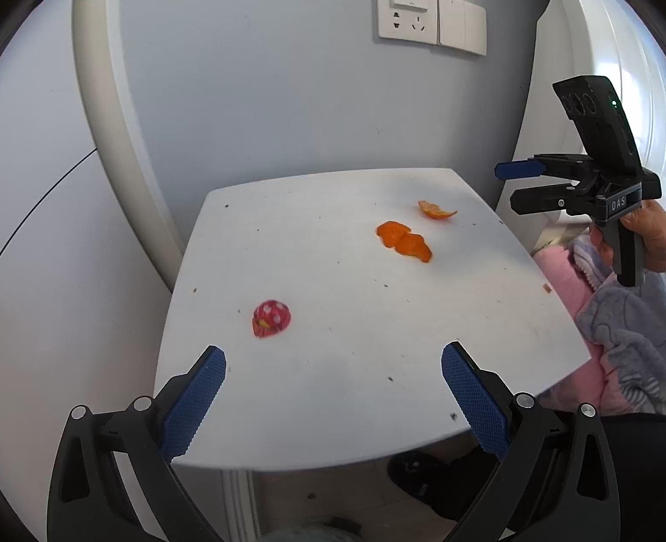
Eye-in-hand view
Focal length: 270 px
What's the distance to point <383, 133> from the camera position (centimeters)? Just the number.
34.1
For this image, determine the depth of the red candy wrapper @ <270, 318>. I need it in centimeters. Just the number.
19.3
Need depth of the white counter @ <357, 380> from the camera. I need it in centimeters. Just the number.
16.6
